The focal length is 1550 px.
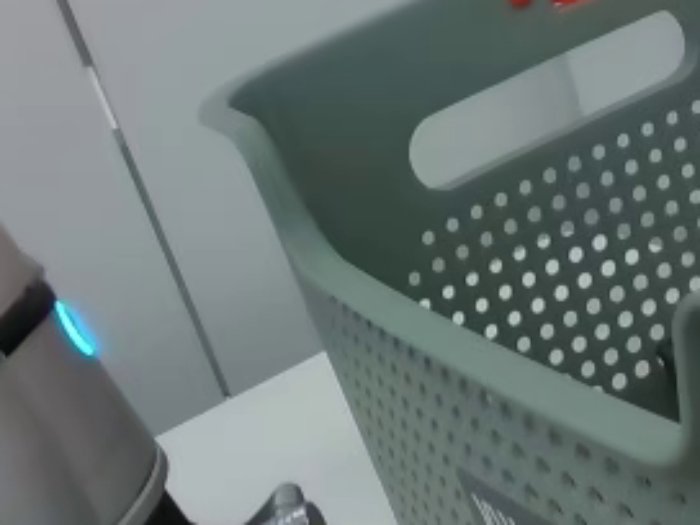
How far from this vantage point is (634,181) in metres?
0.55

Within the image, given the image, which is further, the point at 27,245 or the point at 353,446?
the point at 27,245

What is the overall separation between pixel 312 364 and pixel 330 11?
18.5cm

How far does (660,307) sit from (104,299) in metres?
0.35

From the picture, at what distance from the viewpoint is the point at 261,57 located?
0.81 metres

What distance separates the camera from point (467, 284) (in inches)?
20.87

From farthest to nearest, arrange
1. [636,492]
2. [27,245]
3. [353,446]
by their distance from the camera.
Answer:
[27,245], [353,446], [636,492]

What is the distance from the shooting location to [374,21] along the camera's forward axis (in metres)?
0.50

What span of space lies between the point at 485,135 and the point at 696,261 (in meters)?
0.30

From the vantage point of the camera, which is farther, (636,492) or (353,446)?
(353,446)

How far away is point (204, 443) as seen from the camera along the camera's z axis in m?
0.73

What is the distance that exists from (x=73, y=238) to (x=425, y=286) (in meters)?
0.33

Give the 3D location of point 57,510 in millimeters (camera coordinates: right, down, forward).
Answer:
(-46, 40, 250)

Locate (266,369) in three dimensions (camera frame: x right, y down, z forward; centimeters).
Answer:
(-4.6, 5.9, 85.2)

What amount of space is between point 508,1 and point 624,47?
0.28 m

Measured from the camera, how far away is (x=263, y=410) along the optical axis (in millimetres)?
741

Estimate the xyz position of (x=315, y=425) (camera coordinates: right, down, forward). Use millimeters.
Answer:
(-16, 74, 707)

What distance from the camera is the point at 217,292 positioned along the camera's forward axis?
2.738 feet

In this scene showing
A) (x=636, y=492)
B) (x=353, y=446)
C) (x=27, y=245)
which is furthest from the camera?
(x=27, y=245)

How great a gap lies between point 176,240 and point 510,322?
321 millimetres

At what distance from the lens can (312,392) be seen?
2.432 feet

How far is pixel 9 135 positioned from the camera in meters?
0.79
